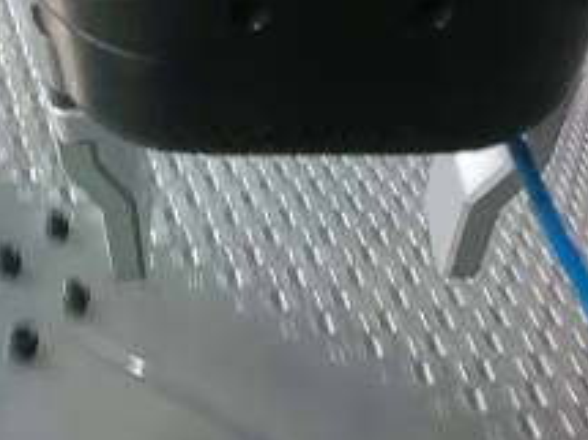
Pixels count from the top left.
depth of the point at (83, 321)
It's 28.0 centimetres away.
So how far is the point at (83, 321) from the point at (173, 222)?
Just about 7.9 centimetres.
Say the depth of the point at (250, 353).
Roughly 29.2 centimetres.
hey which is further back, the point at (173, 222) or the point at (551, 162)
That would be the point at (551, 162).
